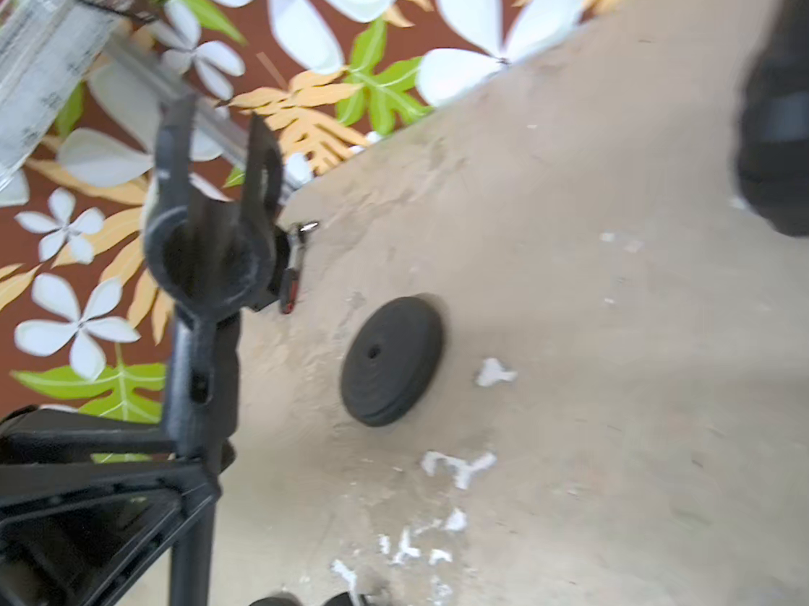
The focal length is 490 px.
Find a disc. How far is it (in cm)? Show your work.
Pixel: (397, 347)
Edges: (361, 421), (422, 299)
Apparent size = √((422 - 361)² + (421 - 299)²) = 136 px
Physical size ≈ 10.7 cm
Depth = focal length · physical size / apparent size = 490 · 10.7 / 136 = 38.6 cm
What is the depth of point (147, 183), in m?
0.764
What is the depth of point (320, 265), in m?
0.635
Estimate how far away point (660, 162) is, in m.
0.316
